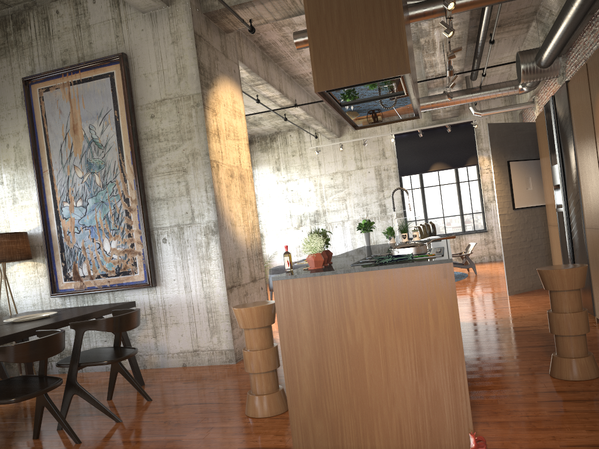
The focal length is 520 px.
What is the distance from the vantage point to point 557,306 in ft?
14.9

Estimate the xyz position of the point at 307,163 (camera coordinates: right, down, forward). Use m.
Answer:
(0.27, -2.65, 17.79)

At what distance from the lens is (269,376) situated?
4580mm

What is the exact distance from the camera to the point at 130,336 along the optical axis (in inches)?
279

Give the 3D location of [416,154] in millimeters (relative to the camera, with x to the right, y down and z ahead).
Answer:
(3775, -2821, 16772)

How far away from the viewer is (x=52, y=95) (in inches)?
283

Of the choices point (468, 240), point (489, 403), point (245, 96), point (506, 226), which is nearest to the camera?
point (489, 403)

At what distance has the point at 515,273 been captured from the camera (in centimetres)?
941

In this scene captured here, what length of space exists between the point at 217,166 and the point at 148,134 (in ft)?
3.35

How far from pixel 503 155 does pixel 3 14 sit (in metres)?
8.38

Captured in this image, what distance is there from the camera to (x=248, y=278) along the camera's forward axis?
743cm

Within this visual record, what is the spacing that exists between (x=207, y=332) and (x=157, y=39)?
389 cm

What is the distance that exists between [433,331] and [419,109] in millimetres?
2123

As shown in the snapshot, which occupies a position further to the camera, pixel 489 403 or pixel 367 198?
pixel 367 198

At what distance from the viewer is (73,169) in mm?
7140

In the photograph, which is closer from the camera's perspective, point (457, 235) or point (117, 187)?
point (117, 187)

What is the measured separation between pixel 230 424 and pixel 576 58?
8725mm

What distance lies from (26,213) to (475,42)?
959 centimetres

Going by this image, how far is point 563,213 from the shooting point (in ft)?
24.5

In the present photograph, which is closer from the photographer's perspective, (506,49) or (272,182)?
(506,49)

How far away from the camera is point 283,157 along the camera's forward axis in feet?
59.1

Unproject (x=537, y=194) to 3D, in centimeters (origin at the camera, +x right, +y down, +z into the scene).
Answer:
(447, -88, 972)

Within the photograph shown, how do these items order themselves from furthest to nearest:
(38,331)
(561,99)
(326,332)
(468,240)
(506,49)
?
(468,240) → (506,49) → (561,99) → (38,331) → (326,332)
